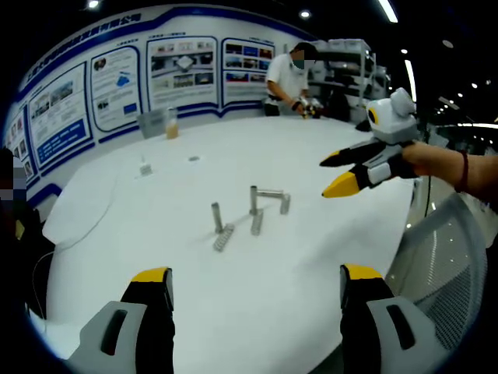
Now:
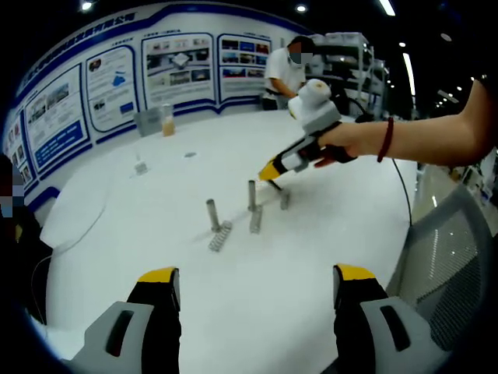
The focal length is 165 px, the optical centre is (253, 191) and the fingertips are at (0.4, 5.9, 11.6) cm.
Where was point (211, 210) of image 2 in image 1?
[215, 213]
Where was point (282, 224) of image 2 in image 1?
[281, 228]
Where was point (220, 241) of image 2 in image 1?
[222, 242]
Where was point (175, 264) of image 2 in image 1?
[172, 264]
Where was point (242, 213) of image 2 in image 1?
[244, 216]
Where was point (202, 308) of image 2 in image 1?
[205, 304]
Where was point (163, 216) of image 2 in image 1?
[168, 217]
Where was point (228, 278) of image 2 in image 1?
[230, 277]
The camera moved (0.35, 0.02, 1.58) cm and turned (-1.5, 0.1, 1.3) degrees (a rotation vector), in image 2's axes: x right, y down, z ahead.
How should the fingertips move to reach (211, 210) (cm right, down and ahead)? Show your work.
Same point in image 1: (215, 213)
Lens distortion: small
Corrected for the turn = (215, 213) rotated by (1.5, -0.1, -1.3) degrees = (215, 209)
Shift in x = 215 − 211 = 4 px, too small to triangulate
Depth by eye ≈ 22.9 cm
Right of the camera ≈ -6.0 cm
Down from the camera ≈ 2.8 cm
Offset = (right, down, depth) − fingertips = (-6.0, 2.8, 22.9) − (0.4, 5.9, 11.6) = (-6.4, -3.1, 11.3) cm
Would the fingertips close on that exact spot? no
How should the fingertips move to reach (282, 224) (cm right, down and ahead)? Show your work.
Same point in image 1: (281, 228)
Lens distortion: small
Corrected for the turn = (281, 228) rotated by (1.5, -0.1, -1.3) degrees = (281, 223)
Shift in x = 281 − 282 = -1 px, too small to triangulate
Depth by eye ≈ 26.5 cm
Right of the camera ≈ 4.7 cm
Down from the camera ≈ 5.5 cm
Offset = (right, down, depth) − fingertips = (4.7, 5.5, 26.5) − (0.4, 5.9, 11.6) = (4.3, -0.4, 14.9) cm
Would the fingertips close on that exact spot? no
